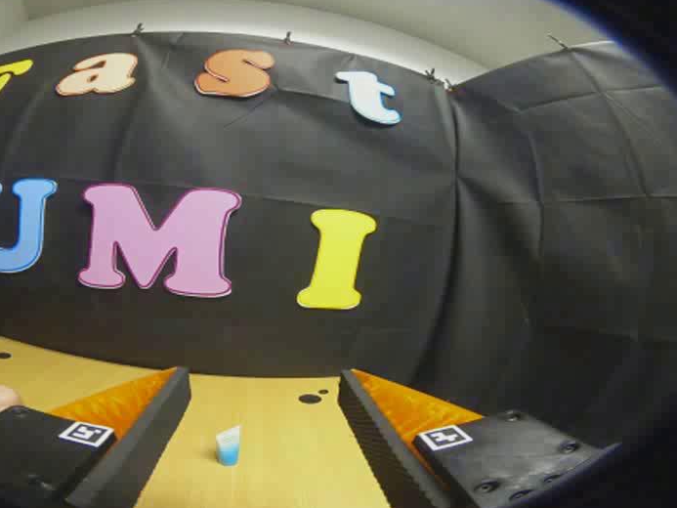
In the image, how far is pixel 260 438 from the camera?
0.461m

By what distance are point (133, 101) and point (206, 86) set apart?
0.608 ft

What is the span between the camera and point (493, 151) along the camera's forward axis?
0.753m

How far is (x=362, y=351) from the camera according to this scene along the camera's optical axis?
786 mm

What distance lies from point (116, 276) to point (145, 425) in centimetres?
62.0

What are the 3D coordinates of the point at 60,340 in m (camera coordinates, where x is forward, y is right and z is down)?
(0.468, -0.703, 0.253)

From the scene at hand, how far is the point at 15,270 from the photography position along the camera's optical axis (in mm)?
383

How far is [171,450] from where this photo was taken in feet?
1.121

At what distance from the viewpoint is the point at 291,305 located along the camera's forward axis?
68.6 centimetres

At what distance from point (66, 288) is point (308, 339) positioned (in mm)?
631

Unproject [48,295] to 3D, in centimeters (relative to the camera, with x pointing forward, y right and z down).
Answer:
(44.2, -69.1, 10.6)

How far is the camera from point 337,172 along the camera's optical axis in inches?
26.91

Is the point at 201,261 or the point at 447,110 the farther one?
the point at 447,110

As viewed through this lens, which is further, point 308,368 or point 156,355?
point 308,368

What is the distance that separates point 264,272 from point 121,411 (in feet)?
1.928

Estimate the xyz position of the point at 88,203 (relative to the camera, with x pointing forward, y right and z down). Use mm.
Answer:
(469, -539, -144)

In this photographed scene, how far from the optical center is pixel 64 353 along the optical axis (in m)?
0.508

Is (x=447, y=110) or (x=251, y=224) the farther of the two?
(x=447, y=110)

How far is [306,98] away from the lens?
0.636 meters

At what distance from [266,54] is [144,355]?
959mm

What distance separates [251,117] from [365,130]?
0.289 metres
